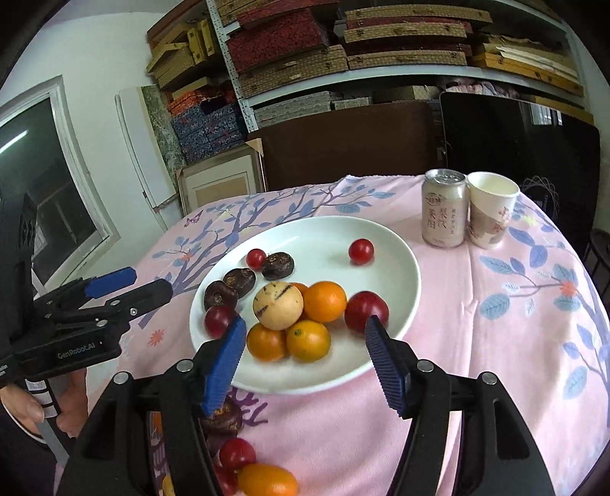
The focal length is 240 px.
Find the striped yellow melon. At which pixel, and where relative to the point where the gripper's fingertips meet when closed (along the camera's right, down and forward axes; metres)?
(278, 307), offset (-0.021, -0.001, 0.042)

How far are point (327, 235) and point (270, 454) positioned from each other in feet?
0.898

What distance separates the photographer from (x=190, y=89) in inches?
41.72

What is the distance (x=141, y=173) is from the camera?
1.090 m

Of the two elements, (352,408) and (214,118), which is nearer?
(352,408)

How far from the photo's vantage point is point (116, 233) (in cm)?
101.4

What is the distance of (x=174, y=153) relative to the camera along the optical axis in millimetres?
1277

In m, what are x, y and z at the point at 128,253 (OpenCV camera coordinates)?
(-1.031, -0.037, 1.077)

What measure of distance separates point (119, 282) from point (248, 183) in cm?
105.0

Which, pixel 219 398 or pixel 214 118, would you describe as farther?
pixel 214 118

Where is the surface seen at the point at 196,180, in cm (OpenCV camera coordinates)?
(-65.9, -47.9, 124.2)

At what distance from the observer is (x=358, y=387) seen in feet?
0.553

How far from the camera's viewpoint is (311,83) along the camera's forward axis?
0.827m

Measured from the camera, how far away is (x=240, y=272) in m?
0.287

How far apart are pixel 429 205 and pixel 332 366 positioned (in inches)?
8.31

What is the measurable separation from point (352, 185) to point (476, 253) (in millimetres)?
308

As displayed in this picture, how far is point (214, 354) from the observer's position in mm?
84

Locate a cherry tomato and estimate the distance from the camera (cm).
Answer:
(237, 453), 12.3 cm

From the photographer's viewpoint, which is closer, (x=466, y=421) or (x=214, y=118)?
(x=466, y=421)
